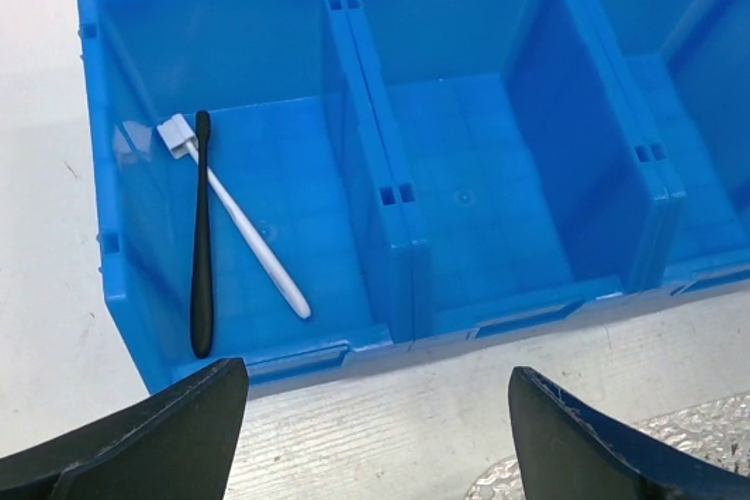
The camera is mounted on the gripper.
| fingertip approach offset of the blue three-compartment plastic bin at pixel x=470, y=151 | 292 millimetres. |
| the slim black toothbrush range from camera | 374 millimetres. |
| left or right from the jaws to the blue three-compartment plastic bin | Right. |
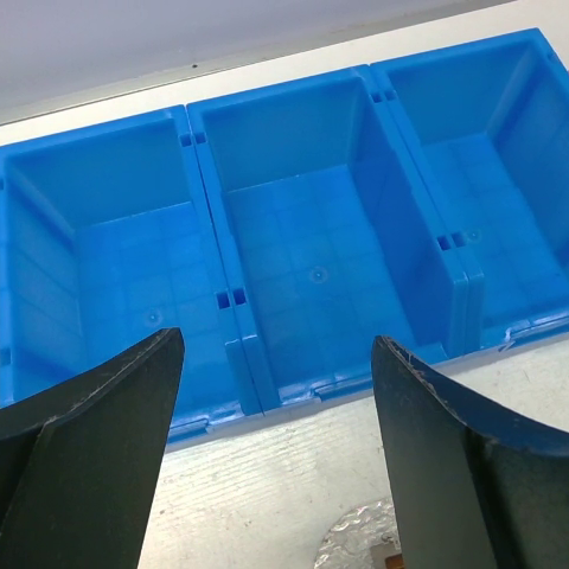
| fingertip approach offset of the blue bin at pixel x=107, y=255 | 218 millimetres. |
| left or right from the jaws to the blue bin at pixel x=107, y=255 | Left. |
